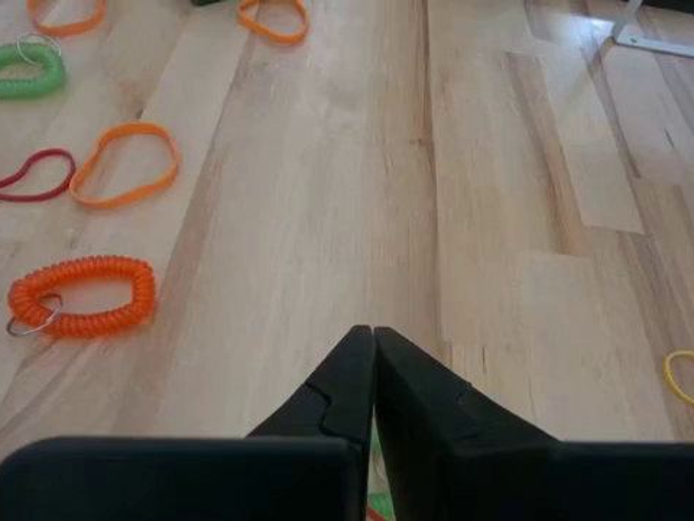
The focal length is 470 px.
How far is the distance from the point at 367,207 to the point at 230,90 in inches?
5.01

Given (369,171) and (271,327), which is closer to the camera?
(271,327)

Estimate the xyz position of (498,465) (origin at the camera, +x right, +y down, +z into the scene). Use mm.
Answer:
(14, 19, 44)

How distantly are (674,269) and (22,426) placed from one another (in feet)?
1.129

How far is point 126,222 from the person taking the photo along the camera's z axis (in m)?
0.239

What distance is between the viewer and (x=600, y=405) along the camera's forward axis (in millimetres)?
224

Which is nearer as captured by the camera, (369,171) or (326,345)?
(326,345)

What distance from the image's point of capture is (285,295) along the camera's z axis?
0.756 ft

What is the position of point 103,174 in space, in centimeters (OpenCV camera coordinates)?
(-13.4, -4.7, 25.3)

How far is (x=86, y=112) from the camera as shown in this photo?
277mm

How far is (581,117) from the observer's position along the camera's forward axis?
0.353 m

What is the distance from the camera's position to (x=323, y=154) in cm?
28.9

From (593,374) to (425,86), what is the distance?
0.223 m

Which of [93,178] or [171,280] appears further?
[93,178]

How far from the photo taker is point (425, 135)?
1.030 ft

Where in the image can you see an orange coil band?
(81,295)

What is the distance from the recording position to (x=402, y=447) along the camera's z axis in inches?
3.06

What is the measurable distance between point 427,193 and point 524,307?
0.087 metres
